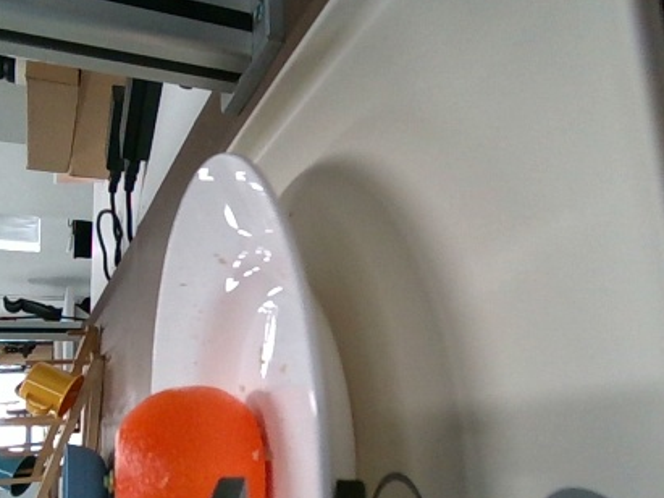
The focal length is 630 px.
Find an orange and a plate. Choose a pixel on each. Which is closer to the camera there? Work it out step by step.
Orange: pixel (191, 437), depth ≈ 22.3 cm
Plate: pixel (241, 329), depth ≈ 27.3 cm
Comparison: 22.3 < 27.3
Closer to the camera: orange
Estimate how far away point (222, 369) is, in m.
0.29
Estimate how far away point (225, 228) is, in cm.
25.3
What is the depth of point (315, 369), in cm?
14.8
